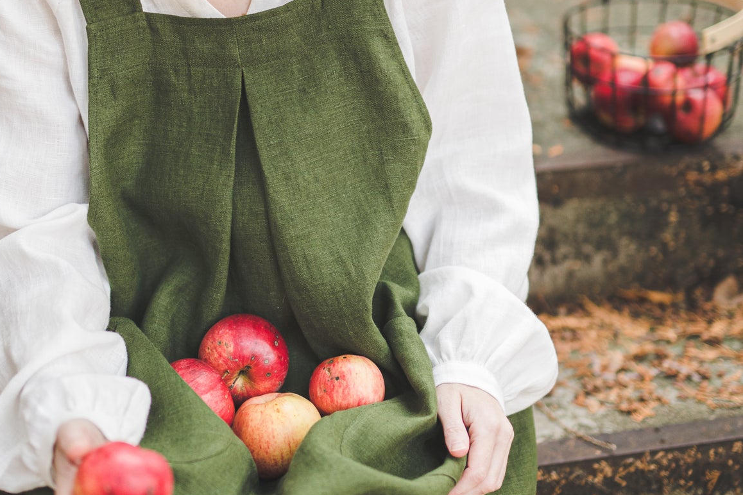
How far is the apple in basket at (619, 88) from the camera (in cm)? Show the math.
Edges: (620, 53), (620, 131)
Actual size ≈ 16.5 cm
Size in pixels = 131 - 53 = 78 px
Focal length ≈ 1250 px
Distance from the camera = focal length · actual size / size in pixels = 1250 · 16.5 / 78 = 264.4 cm
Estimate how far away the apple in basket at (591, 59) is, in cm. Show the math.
Edges: (593, 32), (593, 85)
Actual size ≈ 11.6 cm
Size in pixels = 85 - 32 = 53 px
Distance from the camera = focal length · actual size / size in pixels = 1250 · 11.6 / 53 = 273.6 cm
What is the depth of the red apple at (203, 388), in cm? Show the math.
Edges: (173, 361), (232, 423)
Actual size ≈ 11.6 cm
Size in pixels = √((232 - 173)² + (423 - 361)²) = 86 px
Distance from the camera = focal length · actual size / size in pixels = 1250 · 11.6 / 86 = 168.6 cm
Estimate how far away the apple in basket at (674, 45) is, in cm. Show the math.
Edges: (649, 43), (699, 43)
Actual size ≈ 10.9 cm
Size in pixels = 699 - 649 = 50 px
Distance from the camera = focal length · actual size / size in pixels = 1250 · 10.9 / 50 = 272.5 cm
